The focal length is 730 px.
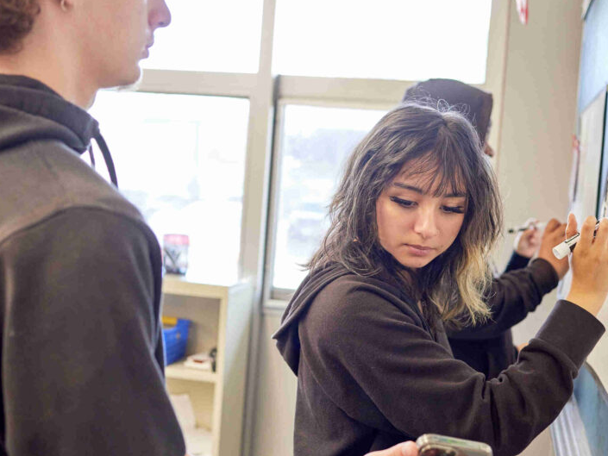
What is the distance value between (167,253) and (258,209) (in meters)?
0.43

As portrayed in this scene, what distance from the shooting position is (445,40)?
306 centimetres

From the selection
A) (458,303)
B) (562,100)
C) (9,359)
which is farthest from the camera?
(562,100)

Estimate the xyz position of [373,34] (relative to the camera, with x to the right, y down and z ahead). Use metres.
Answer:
(0.30, -0.83, 3.11)

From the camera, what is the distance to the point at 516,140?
2.85 meters

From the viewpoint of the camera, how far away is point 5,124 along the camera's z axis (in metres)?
0.59

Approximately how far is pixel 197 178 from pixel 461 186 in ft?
7.44

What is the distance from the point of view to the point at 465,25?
9.98 feet

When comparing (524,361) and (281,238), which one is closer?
(524,361)

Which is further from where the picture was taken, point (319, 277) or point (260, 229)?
point (260, 229)

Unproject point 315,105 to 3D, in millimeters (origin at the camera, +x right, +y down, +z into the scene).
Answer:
(48, -530, 3148)

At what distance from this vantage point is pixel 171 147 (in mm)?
3292

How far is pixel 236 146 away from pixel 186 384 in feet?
3.50

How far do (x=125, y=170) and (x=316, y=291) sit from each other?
96.4 inches

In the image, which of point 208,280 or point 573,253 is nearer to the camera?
point 573,253

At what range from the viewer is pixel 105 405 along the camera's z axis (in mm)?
526

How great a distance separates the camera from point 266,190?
124 inches

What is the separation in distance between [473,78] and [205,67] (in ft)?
3.79

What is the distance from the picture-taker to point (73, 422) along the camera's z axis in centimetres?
52

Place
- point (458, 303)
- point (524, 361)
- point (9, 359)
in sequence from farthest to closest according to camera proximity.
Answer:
point (458, 303) → point (524, 361) → point (9, 359)

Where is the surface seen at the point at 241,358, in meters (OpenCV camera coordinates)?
(-0.26, 0.55, 3.04)

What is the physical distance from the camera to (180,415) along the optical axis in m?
2.97

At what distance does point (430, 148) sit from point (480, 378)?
0.36 m
